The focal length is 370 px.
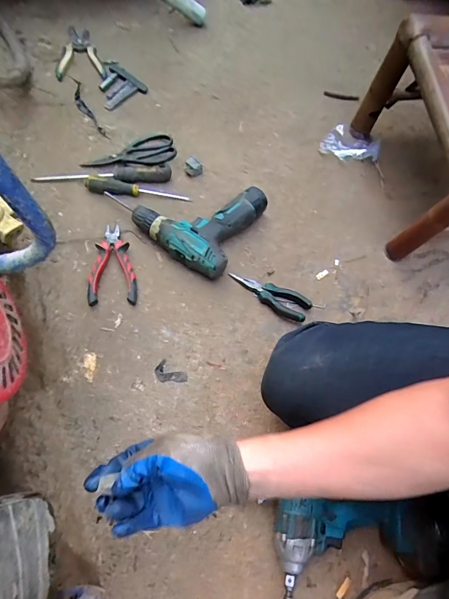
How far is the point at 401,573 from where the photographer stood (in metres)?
0.481

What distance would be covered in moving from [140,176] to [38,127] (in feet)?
0.606

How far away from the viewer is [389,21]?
589 mm

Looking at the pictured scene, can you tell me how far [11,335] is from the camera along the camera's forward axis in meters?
0.369

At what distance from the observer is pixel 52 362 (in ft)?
1.868

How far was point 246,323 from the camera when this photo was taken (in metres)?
0.636

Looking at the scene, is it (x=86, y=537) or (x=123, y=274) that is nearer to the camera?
(x=86, y=537)

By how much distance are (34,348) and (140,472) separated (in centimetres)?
29.8

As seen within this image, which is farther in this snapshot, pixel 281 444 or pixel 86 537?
pixel 86 537

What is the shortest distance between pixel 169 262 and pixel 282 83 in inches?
14.79

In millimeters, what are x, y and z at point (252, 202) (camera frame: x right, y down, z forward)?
(51, -160, 653)

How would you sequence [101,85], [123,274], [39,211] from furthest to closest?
1. [101,85]
2. [123,274]
3. [39,211]

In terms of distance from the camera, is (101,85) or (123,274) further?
(101,85)

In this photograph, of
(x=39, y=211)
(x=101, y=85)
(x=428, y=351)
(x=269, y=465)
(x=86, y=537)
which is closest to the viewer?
(x=269, y=465)

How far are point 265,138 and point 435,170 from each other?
1.042 feet

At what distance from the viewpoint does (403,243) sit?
624mm

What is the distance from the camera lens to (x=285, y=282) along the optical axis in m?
0.662

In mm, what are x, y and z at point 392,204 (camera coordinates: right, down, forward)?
(317, -174, 699)

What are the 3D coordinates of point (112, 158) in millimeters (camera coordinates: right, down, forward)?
(-185, -233, 675)

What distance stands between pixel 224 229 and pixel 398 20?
39.9 centimetres

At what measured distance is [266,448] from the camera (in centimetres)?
34.0

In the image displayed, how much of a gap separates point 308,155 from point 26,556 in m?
0.702

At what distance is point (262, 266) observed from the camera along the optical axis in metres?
0.672
